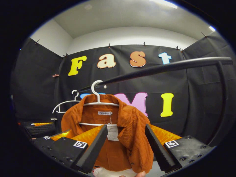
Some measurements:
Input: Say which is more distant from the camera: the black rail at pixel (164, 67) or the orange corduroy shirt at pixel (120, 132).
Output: orange corduroy shirt
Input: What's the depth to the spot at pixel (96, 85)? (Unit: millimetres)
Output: 280
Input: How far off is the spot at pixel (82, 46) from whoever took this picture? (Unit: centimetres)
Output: 147.6
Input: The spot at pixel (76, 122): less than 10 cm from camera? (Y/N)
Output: N
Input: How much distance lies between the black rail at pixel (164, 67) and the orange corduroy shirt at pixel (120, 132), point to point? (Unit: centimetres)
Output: 26.0
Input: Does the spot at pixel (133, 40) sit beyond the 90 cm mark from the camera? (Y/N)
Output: Y
